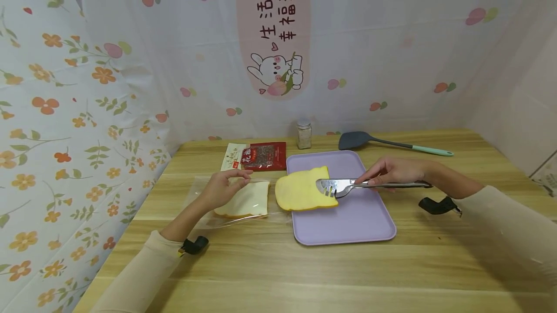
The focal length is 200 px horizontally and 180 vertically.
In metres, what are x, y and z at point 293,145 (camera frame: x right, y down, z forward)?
(0.062, -0.045, 0.697)

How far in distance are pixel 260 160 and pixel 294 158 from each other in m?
0.107

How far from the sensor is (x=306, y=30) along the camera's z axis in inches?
18.44

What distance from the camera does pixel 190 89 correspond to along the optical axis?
1.955 ft

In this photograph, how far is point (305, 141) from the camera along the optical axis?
2.120 ft

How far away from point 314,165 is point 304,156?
0.160 feet

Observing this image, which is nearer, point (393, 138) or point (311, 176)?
point (311, 176)

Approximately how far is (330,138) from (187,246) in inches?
21.40

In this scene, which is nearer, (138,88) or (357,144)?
(138,88)

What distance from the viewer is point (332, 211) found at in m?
0.481

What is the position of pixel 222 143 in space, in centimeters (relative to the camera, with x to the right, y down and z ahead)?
(-19.4, -5.5, 74.7)

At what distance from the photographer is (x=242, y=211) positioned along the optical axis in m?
0.498

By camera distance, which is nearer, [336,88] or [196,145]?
[336,88]

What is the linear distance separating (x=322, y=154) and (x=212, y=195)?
14.01 inches

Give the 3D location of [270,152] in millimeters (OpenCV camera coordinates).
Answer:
(-17, -17, 663)

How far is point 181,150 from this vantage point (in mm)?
736

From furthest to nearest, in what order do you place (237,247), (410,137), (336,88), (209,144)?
(209,144)
(410,137)
(336,88)
(237,247)

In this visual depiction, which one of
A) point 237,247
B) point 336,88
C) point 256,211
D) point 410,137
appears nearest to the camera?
point 237,247

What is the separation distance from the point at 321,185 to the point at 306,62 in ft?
1.137

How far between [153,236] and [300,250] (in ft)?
0.939

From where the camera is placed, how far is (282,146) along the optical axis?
27.07 inches

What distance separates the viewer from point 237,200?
0.517 m

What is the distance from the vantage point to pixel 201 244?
1.412ft
